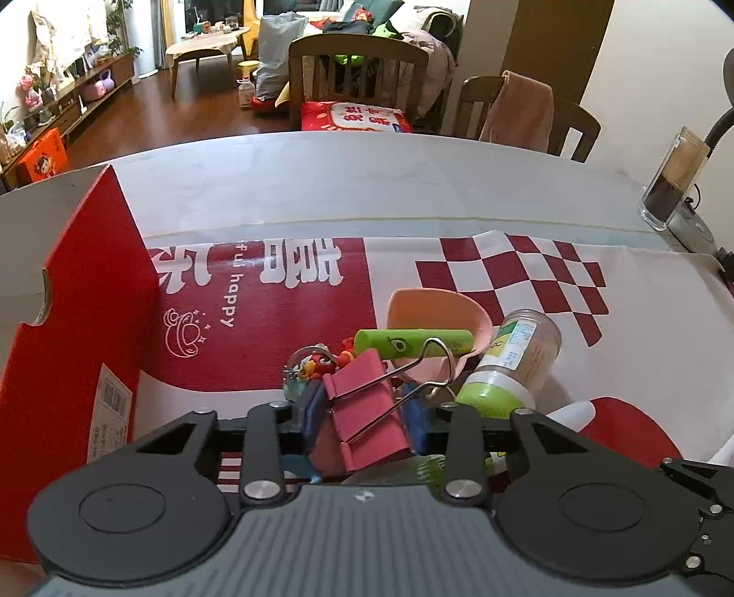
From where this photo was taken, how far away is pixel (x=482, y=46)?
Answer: 143.8cm
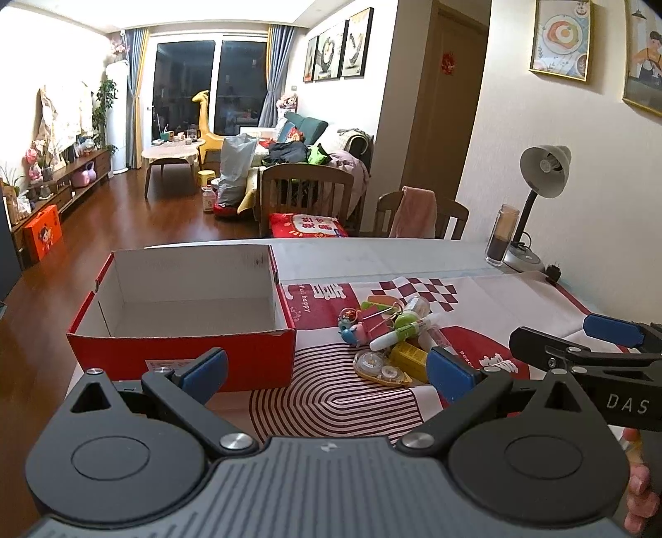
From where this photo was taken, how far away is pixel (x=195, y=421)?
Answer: 6.7cm
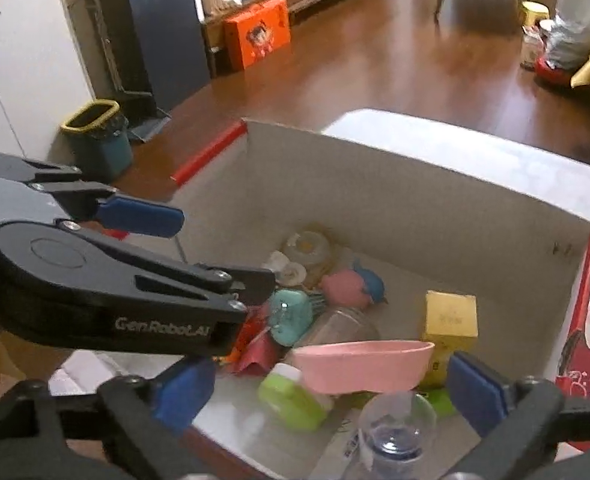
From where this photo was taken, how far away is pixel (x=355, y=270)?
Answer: 33.3cm
